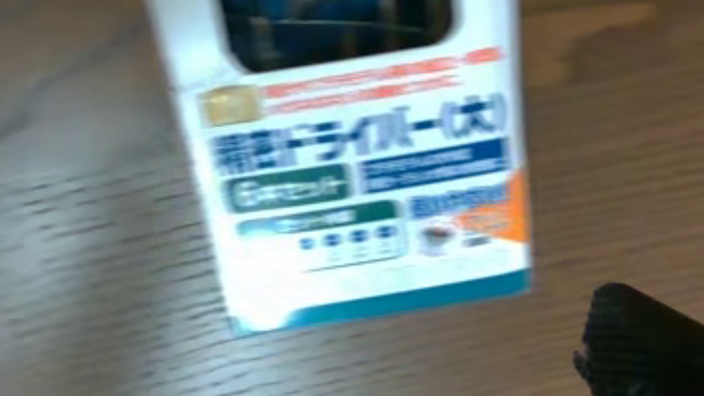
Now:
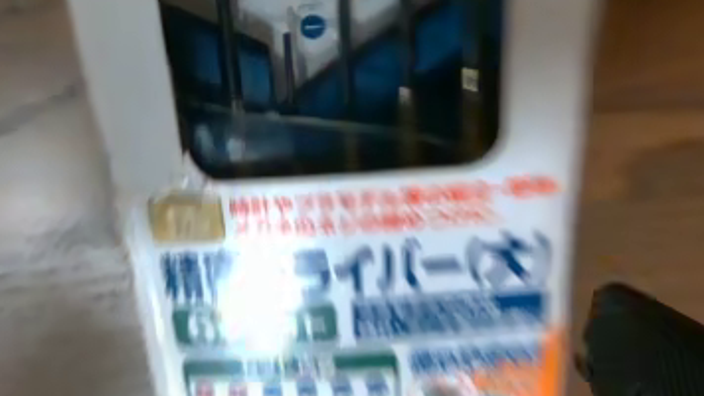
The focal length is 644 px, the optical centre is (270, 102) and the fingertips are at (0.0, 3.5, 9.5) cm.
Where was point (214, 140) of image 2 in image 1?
[249, 44]
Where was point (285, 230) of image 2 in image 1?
[306, 107]
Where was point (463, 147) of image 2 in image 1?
[431, 32]
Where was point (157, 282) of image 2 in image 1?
[212, 159]
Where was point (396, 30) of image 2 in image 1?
out of view
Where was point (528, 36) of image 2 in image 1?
out of view
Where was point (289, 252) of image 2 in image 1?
[311, 124]
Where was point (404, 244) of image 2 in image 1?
[395, 111]
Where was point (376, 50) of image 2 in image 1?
out of view
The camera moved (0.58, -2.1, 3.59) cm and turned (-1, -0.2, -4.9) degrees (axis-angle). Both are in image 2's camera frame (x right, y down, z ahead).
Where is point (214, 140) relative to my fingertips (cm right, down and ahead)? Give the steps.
Match in image 1: (249, 44)
Lens distortion: small
With the camera's turn undone = (249, 44) rotated by (1, 0.2, 4.9) degrees = (257, 31)
Parallax in y = 31 - 140 = -109 px
Pixels from centre = 31 - 102 = -71 px
Depth = (focal length × move down - pixels from centre × move ahead) / parallax = (644 × (-2.1) - (-71) × 3.59) / (-109) = (-1352.4 - (-254.89)) / (-109) = -1097.51 / (-109) = 10.1 cm
Right of the camera = (x - centre x) × depth / focal length = (214 - 270) × 10.1 / 644 = -0.9 cm
Down from the camera = (y - centre y) × depth / focal length = (140 - 102) × 10.1 / 644 = 0.6 cm
Offset = (right, down, depth) - fingertips = (-0.9, 0.6, 10.1) - (0.0, 3.5, 9.5) = (-0.9, -2.9, 0.6) cm
Between the fingers? no
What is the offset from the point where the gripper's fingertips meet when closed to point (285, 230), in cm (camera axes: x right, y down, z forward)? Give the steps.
Match in image 1: (306, 107)
Lens distortion: small
With the camera's turn undone = (306, 107) rotated by (1, 0.2, 4.9) degrees = (308, 99)
Parallax in y = 99 - 230 = -131 px
Pixels from centre = 99 - 102 = -3 px
Depth = (focal length × move down - pixels from centre × move ahead) / parallax = (644 × (-2.1) - (-3) × 3.59) / (-131) = (-1352.4 - (-10.77)) / (-131) = -1341.63 / (-131) = 10.2 cm
Right of the camera = (x - centre x) × depth / focal length = (285 - 270) × 10.2 / 644 = 0.2 cm
Down from the camera = (y - centre y) × depth / focal length = (230 - 102) × 10.2 / 644 = 2.0 cm
Offset = (right, down, depth) - fingertips = (0.2, 2.0, 10.2) - (0.0, 3.5, 9.5) = (0.2, -1.5, 0.7) cm
Between the fingers? maybe
